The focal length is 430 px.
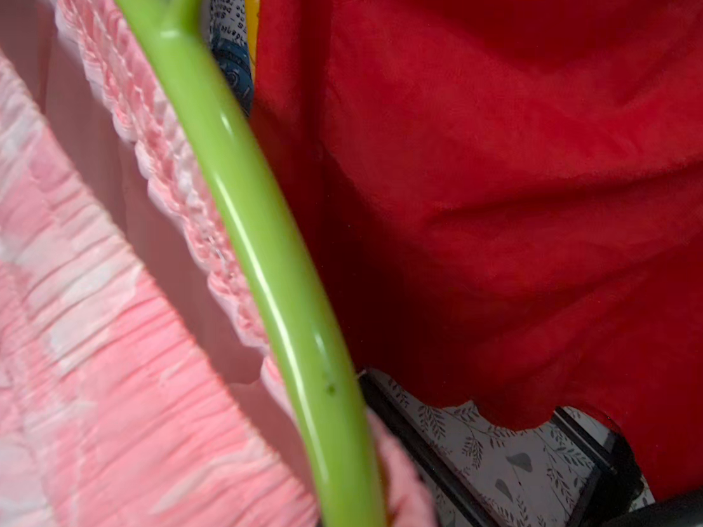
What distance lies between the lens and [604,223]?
0.250 meters

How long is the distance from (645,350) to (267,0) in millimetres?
381

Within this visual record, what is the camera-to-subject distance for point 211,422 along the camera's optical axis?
89mm

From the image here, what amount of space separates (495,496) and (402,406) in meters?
0.124

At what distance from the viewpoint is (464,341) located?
0.353m

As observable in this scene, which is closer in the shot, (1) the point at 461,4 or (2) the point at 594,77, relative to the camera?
(1) the point at 461,4

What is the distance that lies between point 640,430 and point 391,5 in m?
0.410

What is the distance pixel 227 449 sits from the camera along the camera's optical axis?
88mm

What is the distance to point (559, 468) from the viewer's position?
464 millimetres

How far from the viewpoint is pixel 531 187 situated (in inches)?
8.59

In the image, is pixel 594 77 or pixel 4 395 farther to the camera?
pixel 594 77

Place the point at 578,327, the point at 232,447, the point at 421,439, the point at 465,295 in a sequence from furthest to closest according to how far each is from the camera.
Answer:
the point at 421,439 > the point at 578,327 > the point at 465,295 > the point at 232,447

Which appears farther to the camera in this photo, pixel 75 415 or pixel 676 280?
pixel 676 280

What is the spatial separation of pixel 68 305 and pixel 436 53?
6.67 inches

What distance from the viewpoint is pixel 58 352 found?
99 millimetres

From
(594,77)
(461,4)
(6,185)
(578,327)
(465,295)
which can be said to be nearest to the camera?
(6,185)

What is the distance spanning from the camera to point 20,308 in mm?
105

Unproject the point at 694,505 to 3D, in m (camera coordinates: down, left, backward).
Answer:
(0.170, -0.259, -0.307)

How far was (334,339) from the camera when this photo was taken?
0.220ft

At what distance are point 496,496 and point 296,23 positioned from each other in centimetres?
43.5

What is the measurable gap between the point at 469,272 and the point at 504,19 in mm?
141

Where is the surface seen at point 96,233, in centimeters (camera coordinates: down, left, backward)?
(-0.7, 5.7, -10.2)

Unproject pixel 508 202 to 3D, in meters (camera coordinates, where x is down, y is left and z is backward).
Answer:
(-0.032, -0.088, -0.230)
